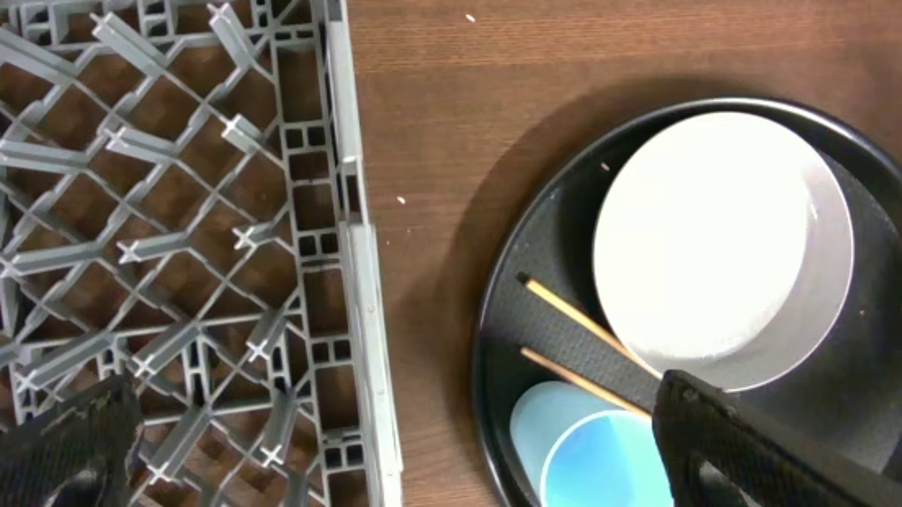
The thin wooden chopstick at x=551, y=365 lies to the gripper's right.
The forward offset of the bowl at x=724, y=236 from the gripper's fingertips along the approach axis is 0.25 m.
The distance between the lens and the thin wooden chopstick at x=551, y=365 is 0.36 m.
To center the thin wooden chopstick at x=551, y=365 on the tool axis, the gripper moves 0.10 m to the right and 0.18 m down.
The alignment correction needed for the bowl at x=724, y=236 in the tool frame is 0.23 m to the right and 0.10 m down.
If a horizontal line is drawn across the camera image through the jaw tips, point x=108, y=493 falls below it.
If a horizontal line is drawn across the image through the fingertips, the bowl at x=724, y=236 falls above it.
